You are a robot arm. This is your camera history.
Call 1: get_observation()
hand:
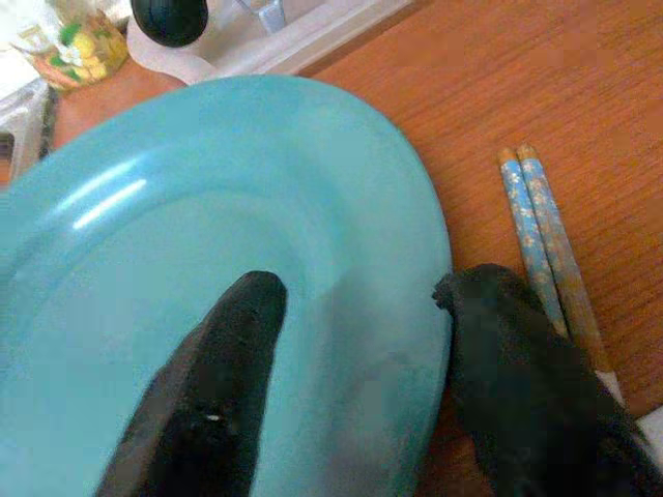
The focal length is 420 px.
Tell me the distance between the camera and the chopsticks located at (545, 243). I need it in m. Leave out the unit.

0.128

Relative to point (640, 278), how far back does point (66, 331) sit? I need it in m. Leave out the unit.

0.058

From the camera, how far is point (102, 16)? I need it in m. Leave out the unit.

0.370

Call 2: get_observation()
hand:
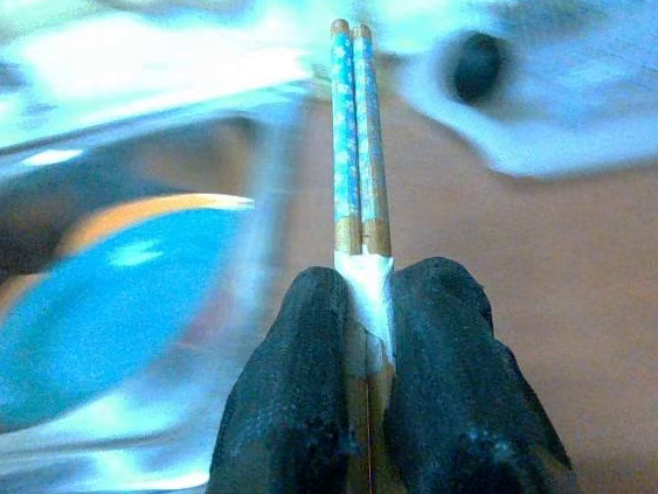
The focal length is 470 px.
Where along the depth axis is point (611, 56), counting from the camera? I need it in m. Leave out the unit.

0.336

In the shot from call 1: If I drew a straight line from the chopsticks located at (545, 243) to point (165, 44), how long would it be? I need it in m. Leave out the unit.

0.267

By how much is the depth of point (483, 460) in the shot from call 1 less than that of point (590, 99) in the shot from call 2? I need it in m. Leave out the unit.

0.224

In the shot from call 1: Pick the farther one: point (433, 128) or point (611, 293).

point (433, 128)

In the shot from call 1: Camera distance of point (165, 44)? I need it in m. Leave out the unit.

0.277

